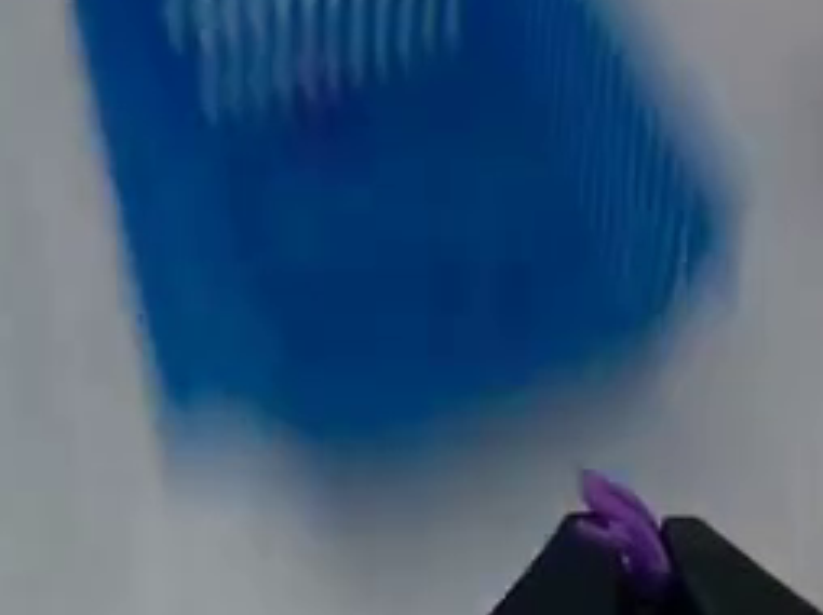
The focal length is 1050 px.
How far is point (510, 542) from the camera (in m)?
0.238
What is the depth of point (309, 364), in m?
0.262
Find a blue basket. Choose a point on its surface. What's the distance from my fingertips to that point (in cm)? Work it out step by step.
Where the fingertips would meet: at (638, 572), depth ≈ 11.0 cm
Blue basket: at (426, 221), depth ≈ 28.4 cm
Ahead = object depth - fingertip depth = 28.4 - 11.0 = 17.4 cm
Right of the fingertips ≈ -4.1 cm
Down from the fingertips ≈ -6.4 cm
Total distance = sqrt(ahead^2 + right^2 + down^2) = sqrt(17.4^2 + (-4.1)^2 + (-6.4)^2) = 19.0 cm
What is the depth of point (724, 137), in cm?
29.8
